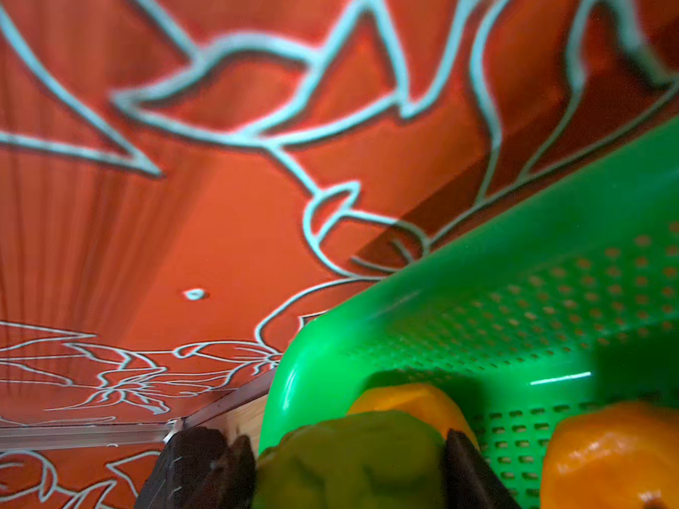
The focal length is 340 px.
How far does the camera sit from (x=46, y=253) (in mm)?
212

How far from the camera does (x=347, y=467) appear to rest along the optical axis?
0.072m

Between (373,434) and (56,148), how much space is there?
167 millimetres

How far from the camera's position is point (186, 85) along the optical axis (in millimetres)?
131

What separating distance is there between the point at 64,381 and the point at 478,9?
0.544 meters

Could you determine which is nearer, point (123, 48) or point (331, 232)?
point (123, 48)

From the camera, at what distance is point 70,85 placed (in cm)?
12.8

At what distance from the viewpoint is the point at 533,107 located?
14.5cm

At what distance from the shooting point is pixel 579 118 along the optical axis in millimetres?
150

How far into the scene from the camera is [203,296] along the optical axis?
0.905 ft

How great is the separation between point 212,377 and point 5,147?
382mm

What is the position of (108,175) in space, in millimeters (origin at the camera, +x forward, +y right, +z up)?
(165, -108, 34)

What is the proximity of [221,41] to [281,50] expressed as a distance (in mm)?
20

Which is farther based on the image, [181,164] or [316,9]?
[181,164]

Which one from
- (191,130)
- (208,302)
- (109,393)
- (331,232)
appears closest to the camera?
(191,130)

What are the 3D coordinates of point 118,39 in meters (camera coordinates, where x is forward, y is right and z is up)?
(0.117, -0.072, 0.066)

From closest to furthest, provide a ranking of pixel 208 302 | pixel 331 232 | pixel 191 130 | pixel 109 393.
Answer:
pixel 191 130 → pixel 331 232 → pixel 208 302 → pixel 109 393

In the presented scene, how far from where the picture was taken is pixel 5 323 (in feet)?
0.922

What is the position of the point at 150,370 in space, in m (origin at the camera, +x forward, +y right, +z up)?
(0.423, -0.230, -0.132)

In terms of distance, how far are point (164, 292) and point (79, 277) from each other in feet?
0.170

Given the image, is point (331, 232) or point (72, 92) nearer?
point (72, 92)

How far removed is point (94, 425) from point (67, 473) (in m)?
0.081

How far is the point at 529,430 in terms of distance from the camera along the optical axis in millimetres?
154
